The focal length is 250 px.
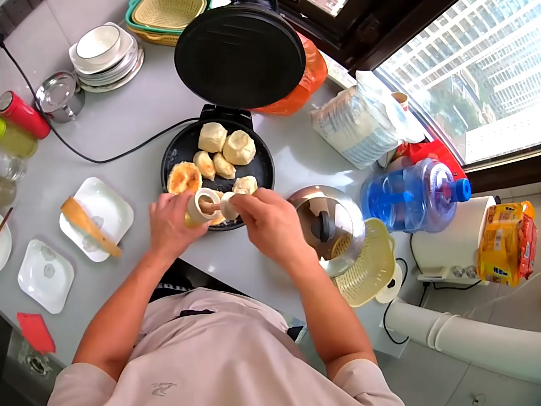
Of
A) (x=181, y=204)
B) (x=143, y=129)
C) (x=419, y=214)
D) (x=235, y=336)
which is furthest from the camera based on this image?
(x=143, y=129)

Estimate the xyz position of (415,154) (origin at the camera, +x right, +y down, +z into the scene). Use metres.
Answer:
(0.480, -0.148, 0.713)

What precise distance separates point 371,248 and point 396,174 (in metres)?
0.253

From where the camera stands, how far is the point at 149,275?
15.62 inches

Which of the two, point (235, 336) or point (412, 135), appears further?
point (412, 135)

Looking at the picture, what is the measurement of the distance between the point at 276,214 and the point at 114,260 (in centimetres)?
44.2

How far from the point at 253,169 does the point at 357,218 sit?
31.8 centimetres

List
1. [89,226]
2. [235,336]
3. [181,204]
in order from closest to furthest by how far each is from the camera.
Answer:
[235,336] → [181,204] → [89,226]

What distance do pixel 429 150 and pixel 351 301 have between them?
0.525m

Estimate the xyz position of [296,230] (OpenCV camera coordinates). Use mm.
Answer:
(41, 42, 387)

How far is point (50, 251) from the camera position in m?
0.465

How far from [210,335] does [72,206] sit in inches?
18.26

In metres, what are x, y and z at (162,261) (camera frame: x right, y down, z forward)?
(-0.198, 0.111, 0.426)

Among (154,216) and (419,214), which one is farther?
(419,214)

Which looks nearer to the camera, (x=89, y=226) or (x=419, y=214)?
(x=89, y=226)

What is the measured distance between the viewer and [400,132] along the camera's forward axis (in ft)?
1.952

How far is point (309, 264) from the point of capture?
1.250 feet

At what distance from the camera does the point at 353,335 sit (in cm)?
38.8

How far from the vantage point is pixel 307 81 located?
0.615 metres

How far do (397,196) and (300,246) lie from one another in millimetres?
490

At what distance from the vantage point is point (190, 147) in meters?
0.608

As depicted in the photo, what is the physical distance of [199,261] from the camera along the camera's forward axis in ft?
4.034

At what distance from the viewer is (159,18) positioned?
620 millimetres
